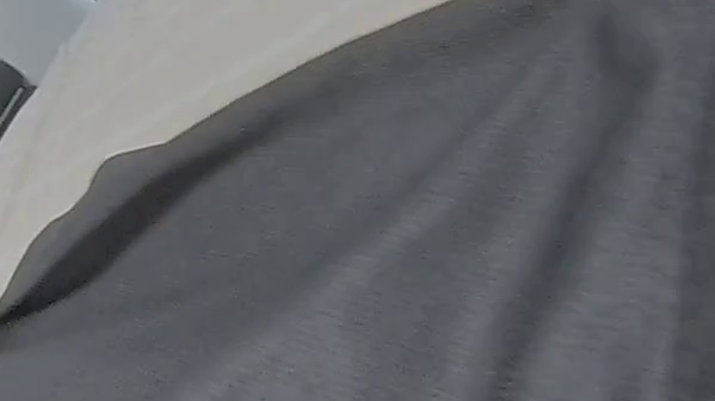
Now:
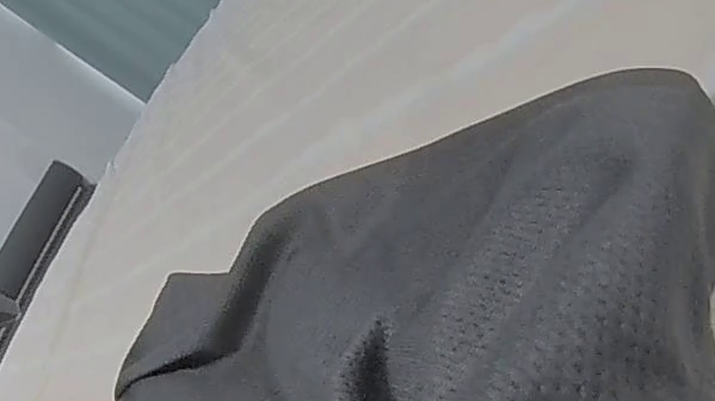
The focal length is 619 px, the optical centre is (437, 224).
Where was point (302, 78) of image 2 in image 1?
out of view
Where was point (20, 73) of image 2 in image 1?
out of view
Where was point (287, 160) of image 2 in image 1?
out of view
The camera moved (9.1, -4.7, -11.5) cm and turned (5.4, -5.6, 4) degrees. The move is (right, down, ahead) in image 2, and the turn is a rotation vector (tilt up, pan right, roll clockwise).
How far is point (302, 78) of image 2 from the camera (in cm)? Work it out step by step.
Match in image 1: out of view, so can't triangulate
Estimated depth ≈ 44.4 cm
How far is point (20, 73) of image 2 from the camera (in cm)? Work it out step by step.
Match in image 1: out of view, so can't triangulate
Estimated depth ≈ 227.6 cm
